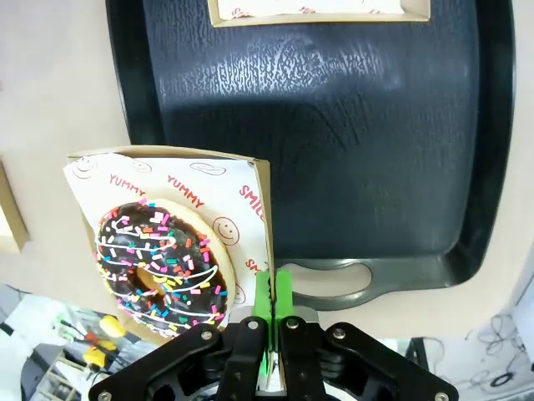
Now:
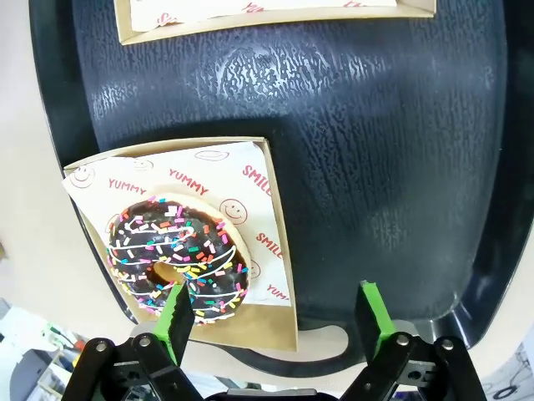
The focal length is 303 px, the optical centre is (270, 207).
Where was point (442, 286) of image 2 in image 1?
[443, 224]
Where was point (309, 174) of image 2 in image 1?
[341, 131]
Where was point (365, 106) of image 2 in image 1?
[381, 81]
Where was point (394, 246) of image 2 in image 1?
[404, 189]
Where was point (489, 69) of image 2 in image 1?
[466, 55]
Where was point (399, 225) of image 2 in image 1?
[407, 171]
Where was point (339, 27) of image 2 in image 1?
[363, 26]
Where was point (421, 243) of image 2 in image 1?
[425, 186]
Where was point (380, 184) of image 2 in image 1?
[393, 138]
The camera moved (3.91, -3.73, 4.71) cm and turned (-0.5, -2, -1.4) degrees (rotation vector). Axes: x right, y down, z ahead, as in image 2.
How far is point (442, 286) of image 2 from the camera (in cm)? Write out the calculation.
Same point in image 1: (443, 224)
Lens distortion: too large to triangulate
Depth by eye ~ 17.8 cm
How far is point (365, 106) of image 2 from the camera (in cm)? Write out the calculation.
Same point in image 1: (381, 81)
Lens distortion: too large to triangulate
Depth by eye ~ 13.6 cm
